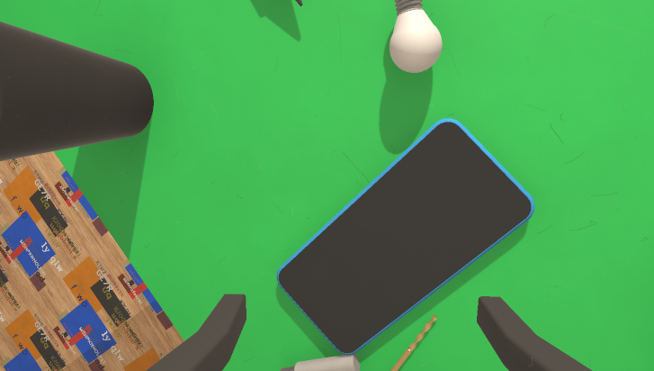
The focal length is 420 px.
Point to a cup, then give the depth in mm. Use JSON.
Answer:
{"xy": [31, 93], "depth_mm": 189}

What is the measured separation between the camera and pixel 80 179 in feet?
1.012

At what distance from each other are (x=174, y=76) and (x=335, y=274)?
0.544 feet

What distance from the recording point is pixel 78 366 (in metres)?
1.197

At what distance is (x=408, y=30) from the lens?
8.20 inches

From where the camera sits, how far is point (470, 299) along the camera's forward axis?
0.245m

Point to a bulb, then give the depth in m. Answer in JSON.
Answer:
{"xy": [413, 31], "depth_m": 0.207}

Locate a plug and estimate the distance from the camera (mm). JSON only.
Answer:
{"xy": [321, 369], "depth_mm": 265}

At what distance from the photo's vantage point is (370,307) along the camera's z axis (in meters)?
0.253

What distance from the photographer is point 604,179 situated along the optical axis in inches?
8.55

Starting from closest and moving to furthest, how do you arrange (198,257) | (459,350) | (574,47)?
(574,47), (459,350), (198,257)

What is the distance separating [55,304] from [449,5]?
1349 mm

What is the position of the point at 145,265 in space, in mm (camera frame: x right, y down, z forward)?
(-133, 58, 304)

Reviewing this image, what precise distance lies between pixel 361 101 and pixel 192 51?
0.378 ft

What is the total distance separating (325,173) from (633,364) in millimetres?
201

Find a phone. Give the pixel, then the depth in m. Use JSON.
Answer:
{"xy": [405, 236], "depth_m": 0.241}

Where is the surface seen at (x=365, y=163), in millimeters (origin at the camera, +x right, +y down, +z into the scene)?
(23, -13, 250)

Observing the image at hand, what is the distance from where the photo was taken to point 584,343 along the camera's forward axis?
0.760 feet

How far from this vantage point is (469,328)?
0.247 m

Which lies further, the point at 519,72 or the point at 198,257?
the point at 198,257

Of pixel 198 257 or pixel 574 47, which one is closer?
pixel 574 47
